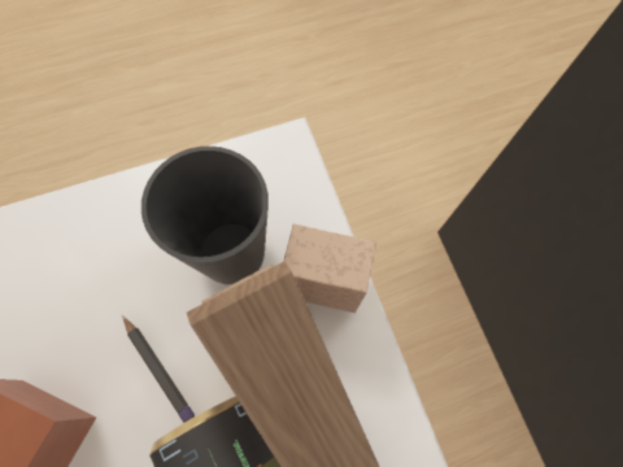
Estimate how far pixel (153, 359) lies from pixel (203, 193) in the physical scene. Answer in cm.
12 centimeters
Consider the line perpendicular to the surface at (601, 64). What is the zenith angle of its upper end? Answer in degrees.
90°
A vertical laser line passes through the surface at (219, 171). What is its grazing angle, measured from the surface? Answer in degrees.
6°
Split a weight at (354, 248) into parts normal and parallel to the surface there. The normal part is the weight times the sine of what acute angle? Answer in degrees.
90°
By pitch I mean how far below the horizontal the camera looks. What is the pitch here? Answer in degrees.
72°
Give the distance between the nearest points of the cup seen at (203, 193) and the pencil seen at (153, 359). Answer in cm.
6 centimeters
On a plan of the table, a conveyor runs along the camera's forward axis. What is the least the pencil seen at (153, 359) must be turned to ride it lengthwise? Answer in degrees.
38°
